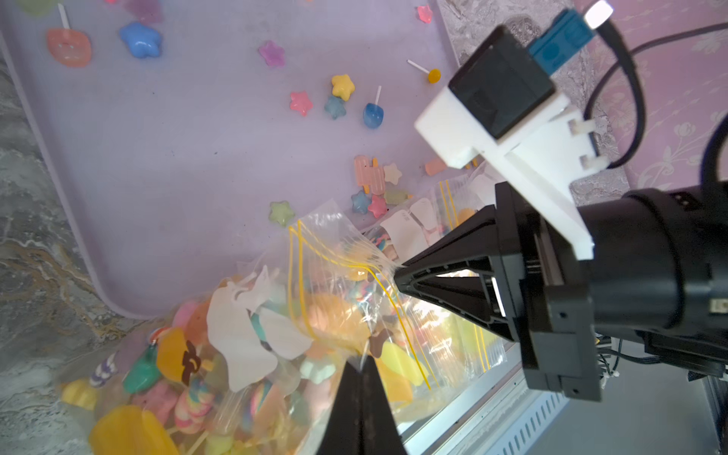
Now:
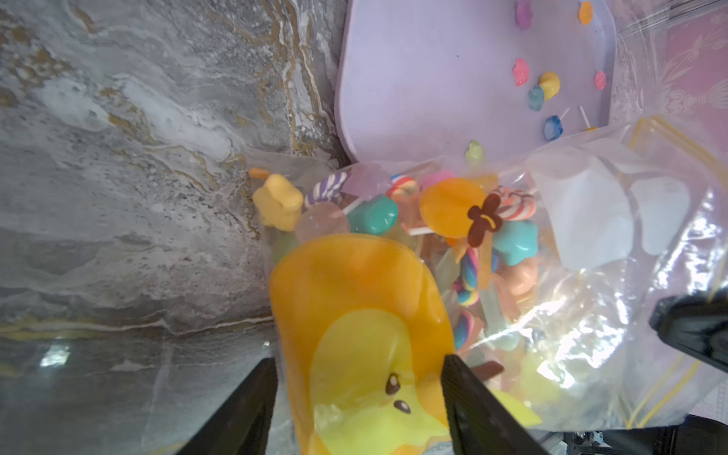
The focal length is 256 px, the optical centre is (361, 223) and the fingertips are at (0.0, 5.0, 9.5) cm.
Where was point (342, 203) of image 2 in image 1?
[119, 377]
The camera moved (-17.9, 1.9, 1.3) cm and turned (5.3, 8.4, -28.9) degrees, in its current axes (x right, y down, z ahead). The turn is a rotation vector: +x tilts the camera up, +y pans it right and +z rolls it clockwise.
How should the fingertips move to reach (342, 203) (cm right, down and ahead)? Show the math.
In image 1: (119, 377)
Lens distortion: small
Corrected for the turn = (119, 377) rotated by (-5.3, -8.4, 28.9) degrees = (-44, 260)
Parallax in x = -44 - 342 = -386 px
Pixels from centre = -44 - 361 = -405 px
Depth = (focal length × move right - pixels from centre × move ahead) / parallax = (256 × (-17.9) - (-405) × 1.3) / (-386) = (-4582.4 - (-526.5)) / (-386) = -4055.9 / (-386) = 10.5 cm
Right of the camera = (x - centre x) × depth / focal length = (342 - 361) × 10.5 / 256 = -0.8 cm
Down from the camera = (y - centre y) × depth / focal length = (203 - 223) × 10.5 / 256 = -0.8 cm
From the fingertips = (right, down, depth) - fingertips = (-0.8, -0.8, 10.5) - (0.0, 5.0, 9.5) = (-0.8, -5.8, 1.0) cm
If I closed now, would that point be between the fingertips? no
